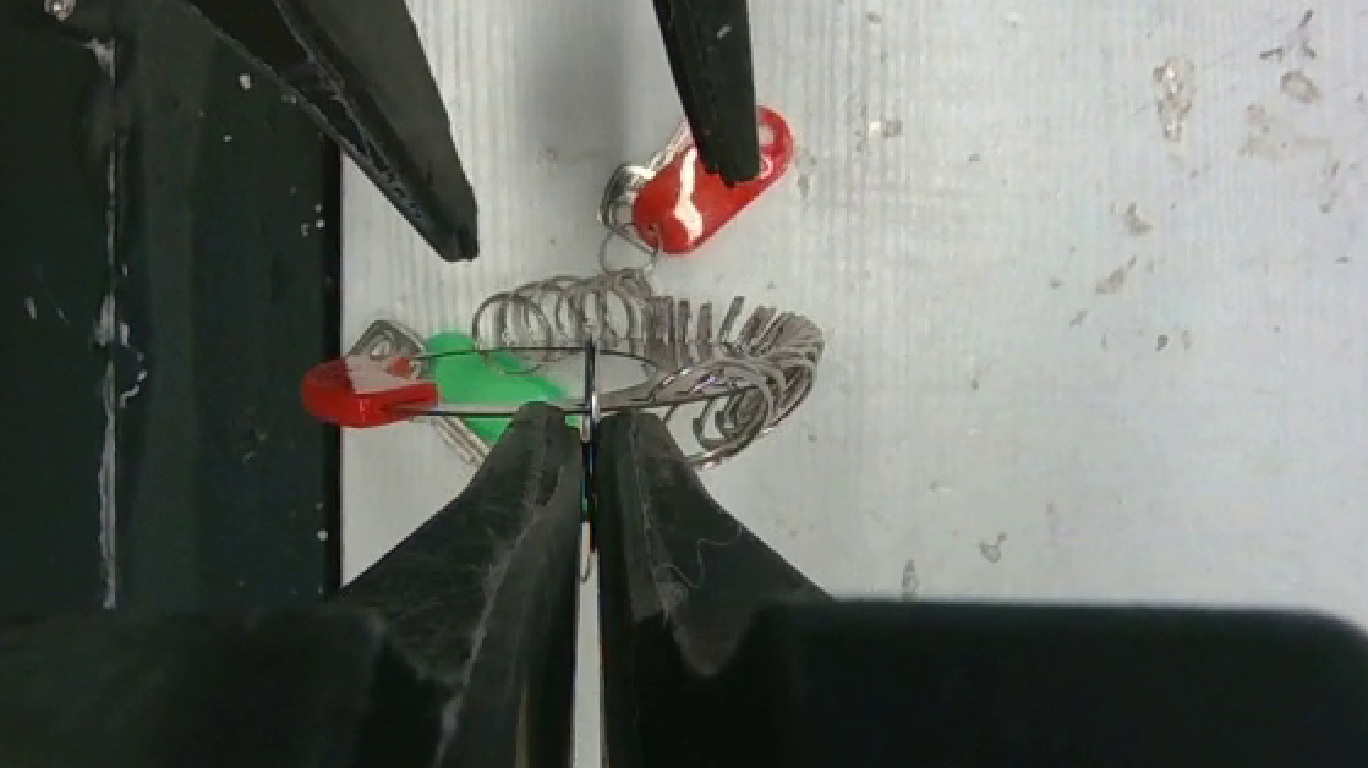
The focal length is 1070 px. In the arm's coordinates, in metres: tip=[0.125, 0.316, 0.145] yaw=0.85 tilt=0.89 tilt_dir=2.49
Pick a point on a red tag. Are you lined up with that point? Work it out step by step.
Red tag: at (684, 206)
Going straight down, the gripper lands at: (637, 372)
Gap right in the picture ≈ 0.012 m
Gap up in the picture ≈ 0.044 m
Picture right, in the arm's axes = (cos(yaw), sin(yaw)) = (cos(0.85), sin(0.85)) = (0.660, 0.751)
Picture up, in the arm's axes = (-sin(yaw), cos(yaw)) = (-0.751, 0.660)
Move = gap right * picture right + gap up * picture up = 0.012 * (0.660, 0.751) + 0.044 * (-0.751, 0.660) = (-0.025, 0.038) m
Goal = tip + move = (0.125, 0.316) + (-0.025, 0.038) = (0.100, 0.354) m
Length of the move = sqrt((-0.025)^2 + 0.038^2) = 0.045 m
Lined up (within 0.02 m)? 0.045 >= 0.02, so no
